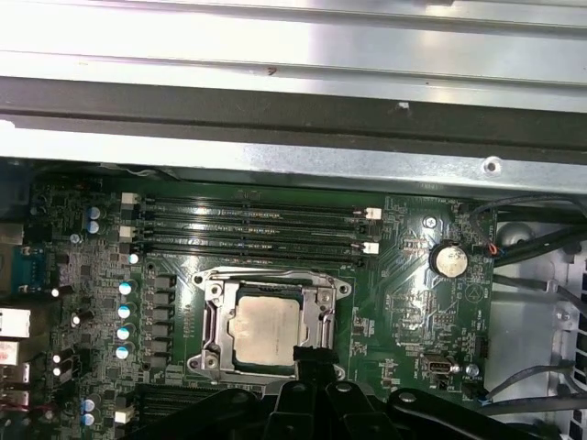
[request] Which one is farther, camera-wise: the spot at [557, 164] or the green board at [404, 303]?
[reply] green board at [404, 303]
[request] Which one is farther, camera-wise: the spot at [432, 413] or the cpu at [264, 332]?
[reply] cpu at [264, 332]
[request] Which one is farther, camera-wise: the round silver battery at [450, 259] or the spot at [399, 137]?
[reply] round silver battery at [450, 259]
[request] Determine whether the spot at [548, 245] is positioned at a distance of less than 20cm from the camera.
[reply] nope
